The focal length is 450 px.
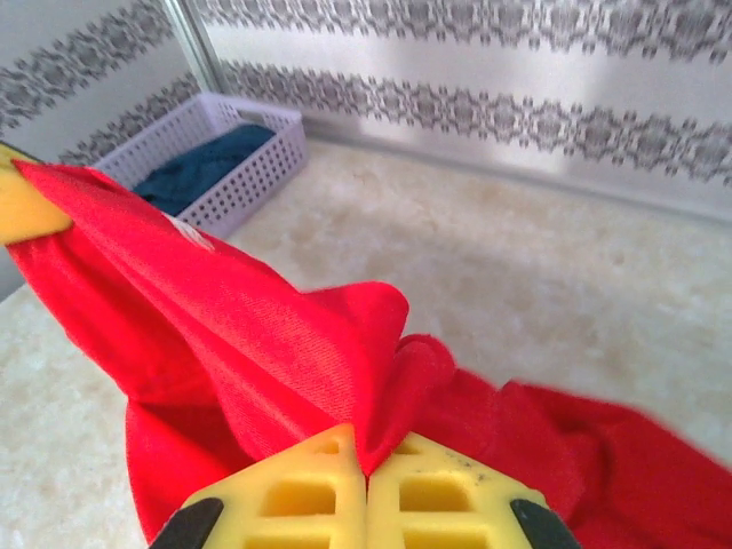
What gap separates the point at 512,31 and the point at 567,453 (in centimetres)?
45.8

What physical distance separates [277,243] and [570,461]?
0.447 metres

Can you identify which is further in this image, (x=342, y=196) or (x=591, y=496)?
(x=342, y=196)

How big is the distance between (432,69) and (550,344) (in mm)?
397

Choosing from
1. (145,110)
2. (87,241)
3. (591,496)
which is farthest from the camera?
(145,110)

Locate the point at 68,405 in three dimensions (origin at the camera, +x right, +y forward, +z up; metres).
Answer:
(-0.343, 0.513, -0.145)

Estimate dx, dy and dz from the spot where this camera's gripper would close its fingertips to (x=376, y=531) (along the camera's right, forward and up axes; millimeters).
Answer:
(1, -37, 3)

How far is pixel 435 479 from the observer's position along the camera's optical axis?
0.070 meters

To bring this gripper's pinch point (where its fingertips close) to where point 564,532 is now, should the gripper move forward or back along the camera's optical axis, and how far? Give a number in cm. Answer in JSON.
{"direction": "back", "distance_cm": 3.8}

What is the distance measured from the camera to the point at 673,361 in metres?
0.422

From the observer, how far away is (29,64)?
0.632 m

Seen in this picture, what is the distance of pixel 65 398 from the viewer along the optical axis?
519 millimetres

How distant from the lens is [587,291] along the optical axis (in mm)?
490

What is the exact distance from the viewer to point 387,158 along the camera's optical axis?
0.715m

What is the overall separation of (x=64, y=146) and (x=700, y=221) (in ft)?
2.950

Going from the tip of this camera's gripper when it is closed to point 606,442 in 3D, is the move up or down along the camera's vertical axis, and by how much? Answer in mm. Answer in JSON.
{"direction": "down", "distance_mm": 93}

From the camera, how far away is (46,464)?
467 mm

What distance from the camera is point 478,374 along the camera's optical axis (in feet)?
1.472

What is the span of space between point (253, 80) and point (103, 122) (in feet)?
0.872

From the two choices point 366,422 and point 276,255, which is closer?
point 366,422

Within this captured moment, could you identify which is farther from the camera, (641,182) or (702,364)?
(641,182)

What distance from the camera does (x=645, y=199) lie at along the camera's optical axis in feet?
1.847

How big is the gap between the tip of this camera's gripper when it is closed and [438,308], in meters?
0.425

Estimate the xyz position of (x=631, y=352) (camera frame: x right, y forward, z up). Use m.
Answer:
(0.259, 0.435, -0.072)

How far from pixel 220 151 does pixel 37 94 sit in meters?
0.268

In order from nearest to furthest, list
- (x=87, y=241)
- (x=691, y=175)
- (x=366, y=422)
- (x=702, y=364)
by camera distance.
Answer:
(x=366, y=422), (x=87, y=241), (x=702, y=364), (x=691, y=175)

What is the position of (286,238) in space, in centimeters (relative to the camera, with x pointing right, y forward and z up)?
(-11.2, 63.3, 5.7)
